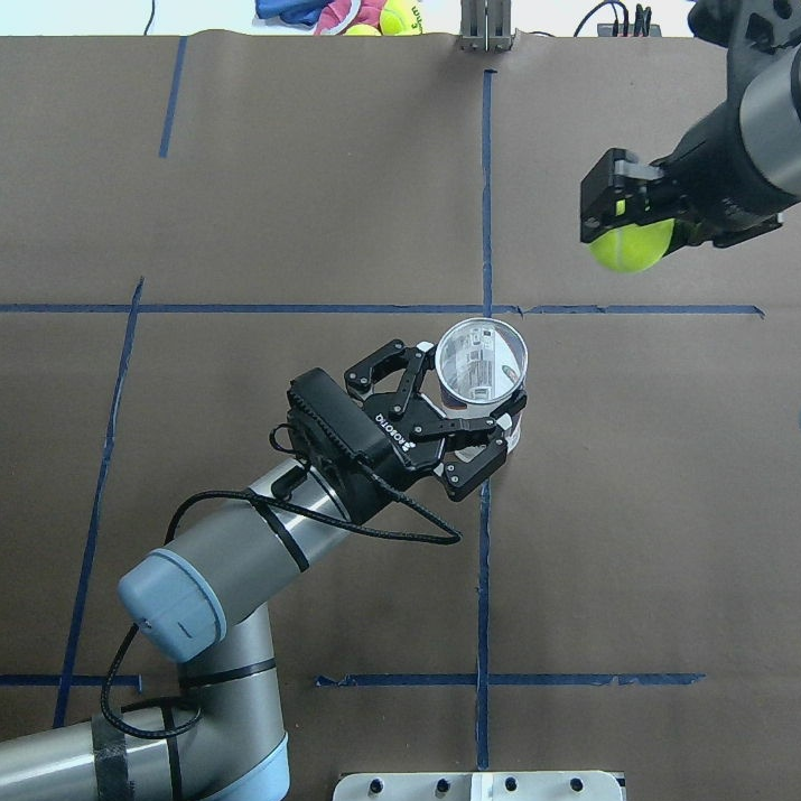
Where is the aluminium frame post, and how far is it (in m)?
(484, 24), 0.991 m
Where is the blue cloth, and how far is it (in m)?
(295, 14), 1.179 m
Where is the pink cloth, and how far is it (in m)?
(370, 11), 1.154 m
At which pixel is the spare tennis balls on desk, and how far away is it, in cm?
(398, 17), 111.0 cm
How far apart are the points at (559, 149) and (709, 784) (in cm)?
72.7
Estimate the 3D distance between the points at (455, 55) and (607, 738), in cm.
83.8
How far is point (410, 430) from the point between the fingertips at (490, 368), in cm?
9.5
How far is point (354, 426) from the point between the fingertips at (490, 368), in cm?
17.7
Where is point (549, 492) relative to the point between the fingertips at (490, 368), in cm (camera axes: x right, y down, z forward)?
6.0, 12.4, 15.1
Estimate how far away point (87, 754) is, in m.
0.559
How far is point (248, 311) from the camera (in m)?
0.896
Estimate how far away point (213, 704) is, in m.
0.601
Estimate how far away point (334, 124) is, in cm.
98.6
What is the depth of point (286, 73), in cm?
102.0
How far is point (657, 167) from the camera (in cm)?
51.1
